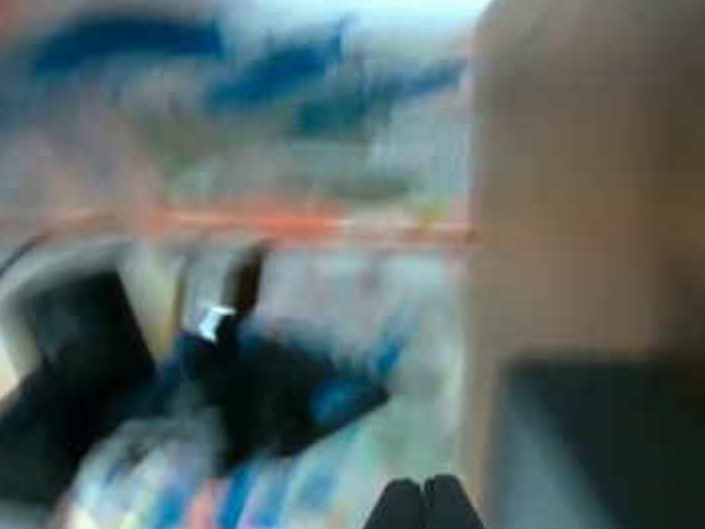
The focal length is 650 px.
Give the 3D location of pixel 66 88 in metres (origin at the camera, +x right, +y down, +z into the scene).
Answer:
(-0.504, -0.312, 1.214)

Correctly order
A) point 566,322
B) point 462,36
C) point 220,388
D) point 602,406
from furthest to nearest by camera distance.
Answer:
point 462,36, point 566,322, point 220,388, point 602,406

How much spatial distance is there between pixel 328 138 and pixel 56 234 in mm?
530

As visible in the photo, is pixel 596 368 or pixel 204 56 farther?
pixel 204 56

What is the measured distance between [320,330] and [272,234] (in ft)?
0.676

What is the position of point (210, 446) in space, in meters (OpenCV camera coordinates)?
(-0.077, 0.100, 0.360)

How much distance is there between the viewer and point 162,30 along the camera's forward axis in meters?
1.191

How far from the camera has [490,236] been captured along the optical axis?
2.809 ft

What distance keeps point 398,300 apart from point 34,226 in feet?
2.246

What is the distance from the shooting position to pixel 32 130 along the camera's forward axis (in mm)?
1226

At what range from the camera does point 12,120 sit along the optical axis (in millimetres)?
1226

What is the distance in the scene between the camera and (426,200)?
3.974ft

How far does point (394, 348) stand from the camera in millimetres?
1269

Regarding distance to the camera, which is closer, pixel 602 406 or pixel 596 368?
pixel 602 406

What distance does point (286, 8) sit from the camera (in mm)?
1126

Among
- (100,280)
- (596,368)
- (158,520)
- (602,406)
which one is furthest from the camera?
(158,520)

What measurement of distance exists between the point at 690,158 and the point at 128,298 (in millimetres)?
325

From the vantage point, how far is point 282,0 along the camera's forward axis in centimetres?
113.2

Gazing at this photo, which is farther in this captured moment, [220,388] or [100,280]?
[100,280]

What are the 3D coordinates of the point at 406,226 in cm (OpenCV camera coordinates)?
(10.5, -7.1, 122.1)

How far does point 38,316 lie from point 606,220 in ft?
1.185

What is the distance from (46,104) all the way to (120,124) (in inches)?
5.22

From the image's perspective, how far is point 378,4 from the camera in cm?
107.1
